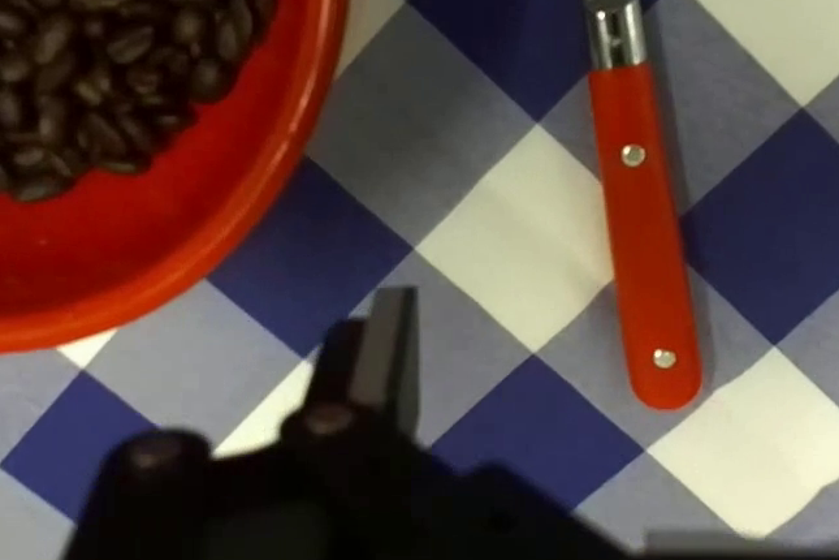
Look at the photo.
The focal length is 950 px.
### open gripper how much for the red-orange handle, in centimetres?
~1.6 centimeters

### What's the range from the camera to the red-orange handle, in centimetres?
~21.4 centimeters

